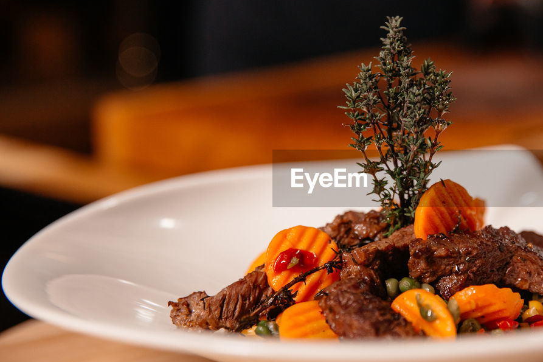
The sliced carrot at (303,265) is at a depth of 43.9 centimeters.
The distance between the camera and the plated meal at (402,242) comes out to 43.6 centimeters.
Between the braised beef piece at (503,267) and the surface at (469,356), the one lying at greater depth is the braised beef piece at (503,267).
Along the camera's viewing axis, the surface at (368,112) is 43.2 centimeters out.
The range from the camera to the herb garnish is 44.2 centimeters.
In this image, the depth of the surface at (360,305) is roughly 39.0 centimeters.
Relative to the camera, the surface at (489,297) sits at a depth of 41.8 centimeters.
